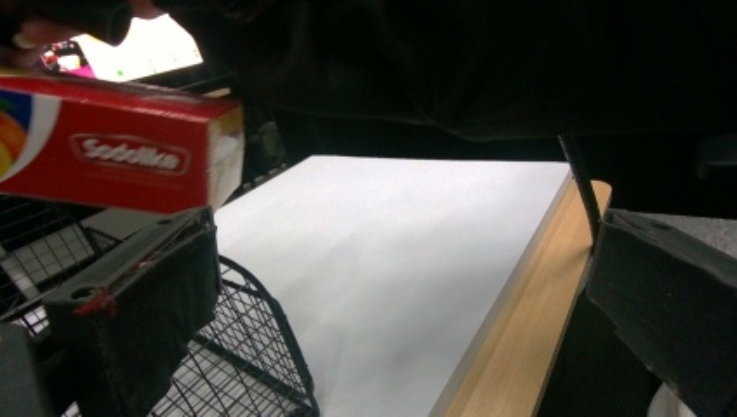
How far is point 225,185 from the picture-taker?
19.7 centimetres

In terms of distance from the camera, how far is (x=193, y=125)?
16.4 centimetres

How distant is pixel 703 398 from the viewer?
63 mm

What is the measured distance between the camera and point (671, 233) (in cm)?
7.3

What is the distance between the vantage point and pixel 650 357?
7.2cm

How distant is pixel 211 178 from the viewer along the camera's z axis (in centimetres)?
17.4

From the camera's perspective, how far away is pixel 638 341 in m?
0.074
